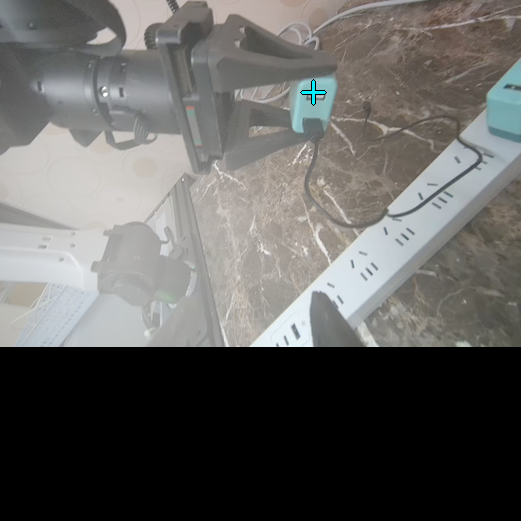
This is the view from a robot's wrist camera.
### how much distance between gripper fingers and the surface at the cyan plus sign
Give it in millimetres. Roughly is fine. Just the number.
122

